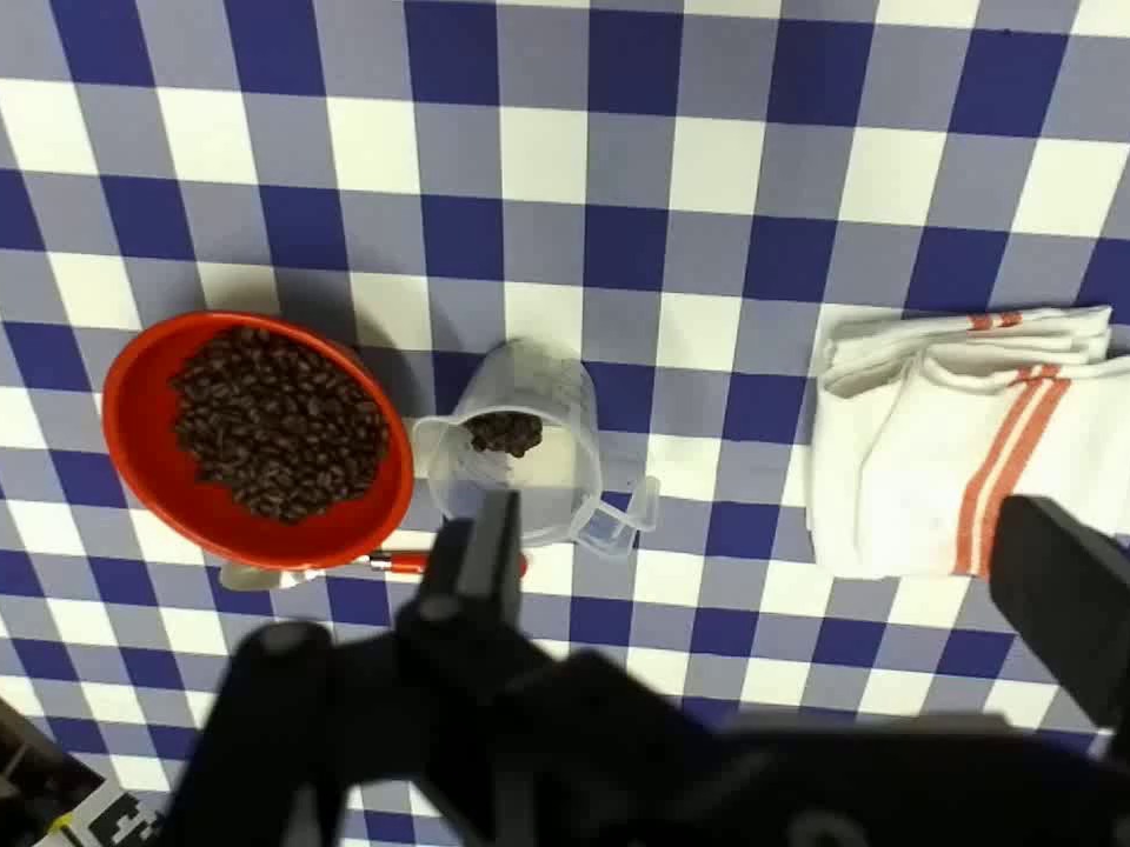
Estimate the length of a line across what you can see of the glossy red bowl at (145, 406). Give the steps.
True span ≈ 16.2 cm
Edge pixels: (110, 367), (402, 513)
Apparent span = sqrt((402 - 110)^2 + (513 - 367)^2) = 326 px
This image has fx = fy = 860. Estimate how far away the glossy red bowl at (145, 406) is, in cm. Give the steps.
Depth = focal length * true span / apparent span = 860 * 16.2 / 326 = 42.7 cm
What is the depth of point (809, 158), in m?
0.40
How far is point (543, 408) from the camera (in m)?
0.40
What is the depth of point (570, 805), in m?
0.10
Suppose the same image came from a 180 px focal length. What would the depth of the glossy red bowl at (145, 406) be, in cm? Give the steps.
Depth = focal length * true span / apparent span = 180 * 16.2 / 326 = 8.9 cm
